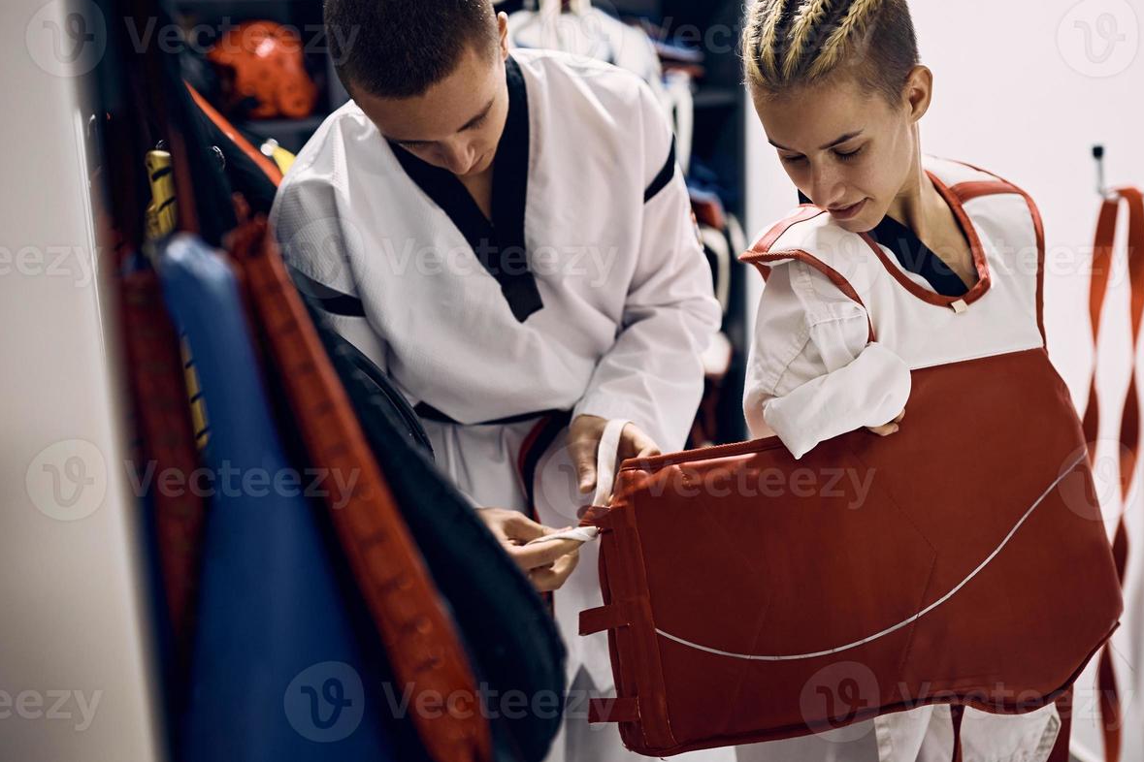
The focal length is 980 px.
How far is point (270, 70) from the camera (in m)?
2.381
